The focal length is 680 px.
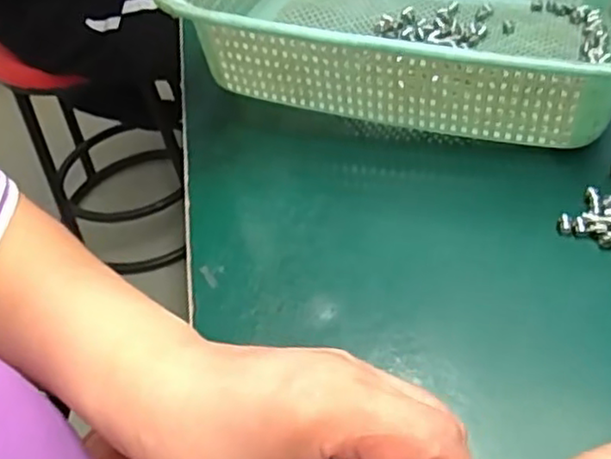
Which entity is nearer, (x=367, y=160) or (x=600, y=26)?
(x=367, y=160)

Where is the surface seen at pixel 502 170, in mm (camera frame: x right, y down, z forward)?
(116, -35, 389)

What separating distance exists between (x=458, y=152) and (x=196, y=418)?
248 millimetres

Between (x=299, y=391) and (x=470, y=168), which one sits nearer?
(x=299, y=391)

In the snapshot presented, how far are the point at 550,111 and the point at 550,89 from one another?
0.055 feet

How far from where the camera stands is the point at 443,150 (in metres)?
0.41

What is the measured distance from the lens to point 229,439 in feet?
0.72

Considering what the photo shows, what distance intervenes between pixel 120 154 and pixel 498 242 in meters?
1.27

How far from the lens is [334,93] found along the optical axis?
39.1cm

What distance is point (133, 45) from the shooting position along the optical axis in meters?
1.01

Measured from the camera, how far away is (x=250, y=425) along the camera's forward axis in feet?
0.71

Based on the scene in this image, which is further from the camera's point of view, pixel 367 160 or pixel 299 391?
pixel 367 160

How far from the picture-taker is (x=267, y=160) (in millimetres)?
407

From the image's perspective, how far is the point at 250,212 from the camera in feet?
1.22

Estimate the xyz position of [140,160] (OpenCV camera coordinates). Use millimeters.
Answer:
(-364, -158, 1519)

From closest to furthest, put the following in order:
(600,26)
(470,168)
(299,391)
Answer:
(299,391) → (470,168) → (600,26)

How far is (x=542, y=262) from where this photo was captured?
13.21 inches

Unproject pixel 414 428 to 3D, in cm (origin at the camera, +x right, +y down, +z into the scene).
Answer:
(3.2, 5.7, 20.1)

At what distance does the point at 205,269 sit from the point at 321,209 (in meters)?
0.07

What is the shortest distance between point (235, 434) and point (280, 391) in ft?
0.06

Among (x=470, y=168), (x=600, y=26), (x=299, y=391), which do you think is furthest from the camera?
(x=600, y=26)

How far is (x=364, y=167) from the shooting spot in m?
0.41

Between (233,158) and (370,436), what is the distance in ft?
0.78
